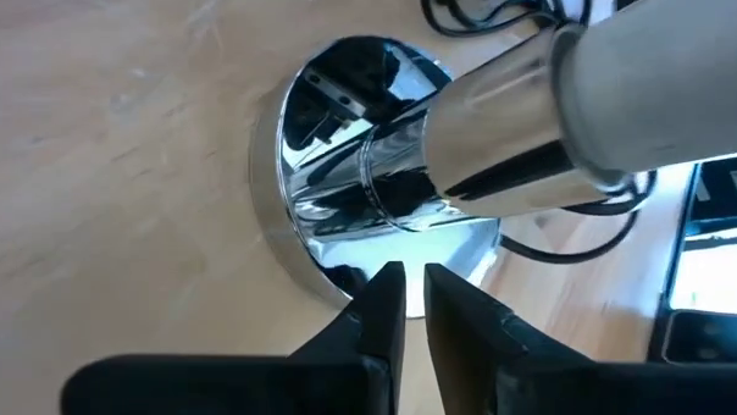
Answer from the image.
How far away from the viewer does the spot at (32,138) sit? The spot at (32,138) sits about 9.2 cm away.
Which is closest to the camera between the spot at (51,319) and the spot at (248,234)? The spot at (51,319).
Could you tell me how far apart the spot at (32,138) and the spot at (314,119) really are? Approximately 7.4 cm.
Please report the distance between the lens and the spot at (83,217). The camera is 9.5 cm from the spot at (83,217).
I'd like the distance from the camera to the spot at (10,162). 8.9 cm, roughly.
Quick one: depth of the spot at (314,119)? I'd say 13.1 cm.
